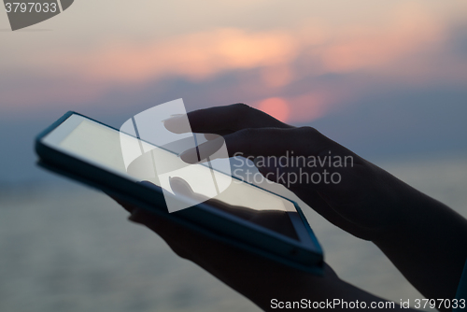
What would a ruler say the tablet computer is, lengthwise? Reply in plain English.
I'd put the tablet computer at 17.6 centimeters.
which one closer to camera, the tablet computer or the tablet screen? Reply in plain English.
That would be the tablet computer.
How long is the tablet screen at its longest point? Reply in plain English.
I'd guess 19.1 centimeters.
